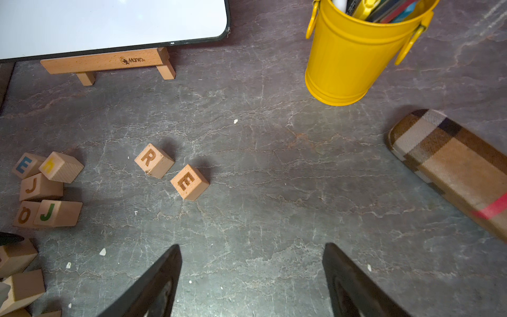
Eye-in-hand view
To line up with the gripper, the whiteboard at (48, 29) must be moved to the right in this image.
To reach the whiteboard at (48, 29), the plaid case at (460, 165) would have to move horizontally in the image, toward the left.
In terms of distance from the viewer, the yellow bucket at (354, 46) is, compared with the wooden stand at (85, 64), closer.
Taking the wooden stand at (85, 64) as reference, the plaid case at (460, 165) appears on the right side in the photo.
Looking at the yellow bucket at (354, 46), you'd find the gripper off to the left in this shot.
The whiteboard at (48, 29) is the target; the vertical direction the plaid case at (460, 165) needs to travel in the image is up.
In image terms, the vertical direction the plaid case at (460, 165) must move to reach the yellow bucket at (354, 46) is up.
